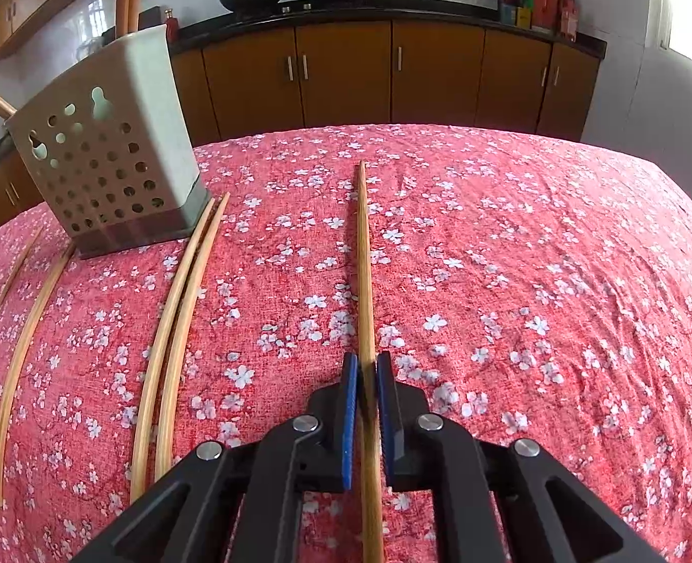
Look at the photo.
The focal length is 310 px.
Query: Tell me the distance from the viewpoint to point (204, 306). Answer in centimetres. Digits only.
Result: 15.5
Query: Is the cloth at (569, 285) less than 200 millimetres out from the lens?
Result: Yes.
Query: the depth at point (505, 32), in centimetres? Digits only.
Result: 88.7
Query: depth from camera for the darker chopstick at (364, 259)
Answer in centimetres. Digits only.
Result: 16.5
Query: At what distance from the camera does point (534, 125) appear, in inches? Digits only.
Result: 48.8
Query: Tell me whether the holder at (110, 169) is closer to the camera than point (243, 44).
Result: Yes.
